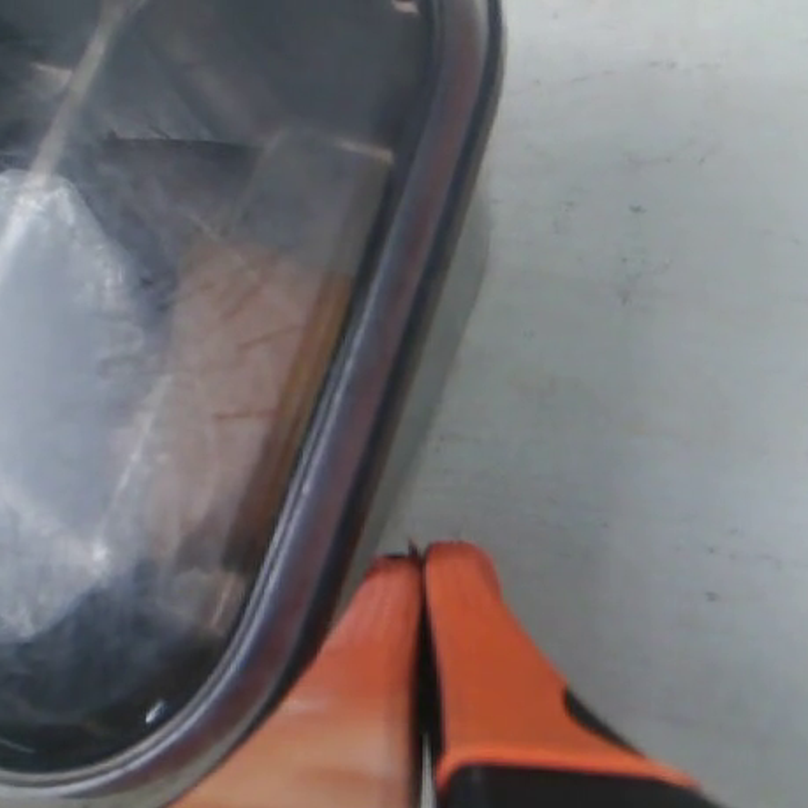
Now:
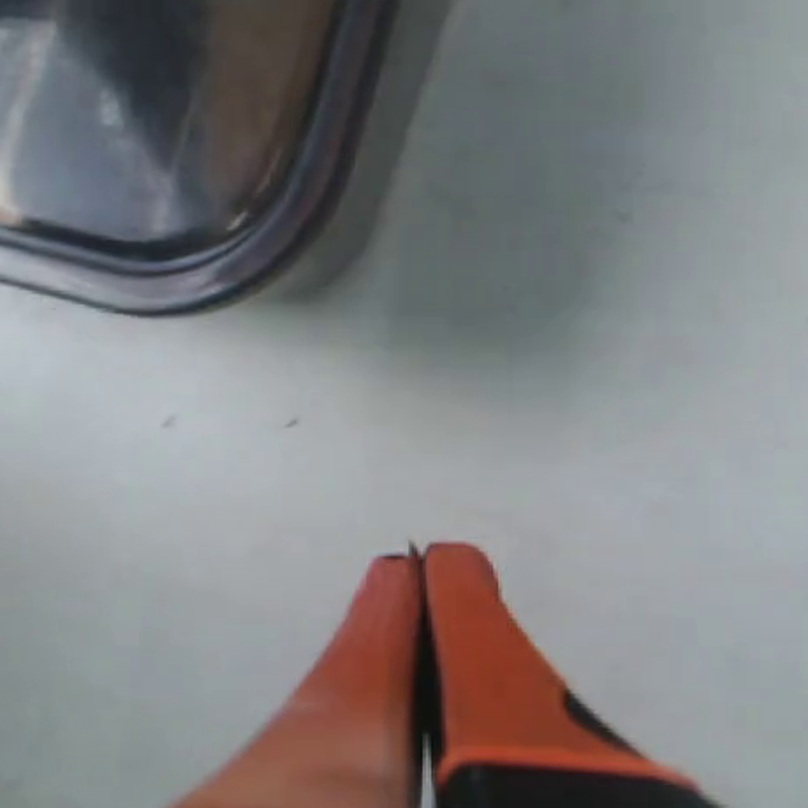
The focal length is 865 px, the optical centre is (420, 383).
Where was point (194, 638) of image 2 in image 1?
out of view
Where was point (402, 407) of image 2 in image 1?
out of view
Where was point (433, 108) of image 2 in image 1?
[444, 400]
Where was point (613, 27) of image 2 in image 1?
[674, 311]
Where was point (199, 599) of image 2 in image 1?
out of view
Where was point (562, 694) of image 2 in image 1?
on the gripper
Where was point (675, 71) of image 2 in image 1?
[758, 371]
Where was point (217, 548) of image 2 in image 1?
out of view
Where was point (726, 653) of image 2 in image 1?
out of view
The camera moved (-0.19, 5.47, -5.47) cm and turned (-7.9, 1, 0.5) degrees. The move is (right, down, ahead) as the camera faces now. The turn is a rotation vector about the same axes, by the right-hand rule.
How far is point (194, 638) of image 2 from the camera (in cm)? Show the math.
In image 1: out of view, so can't triangulate
Estimated depth ≈ 24.9 cm
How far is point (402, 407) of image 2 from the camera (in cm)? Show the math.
In image 1: out of view, so can't triangulate
Estimated depth ≈ 23.9 cm
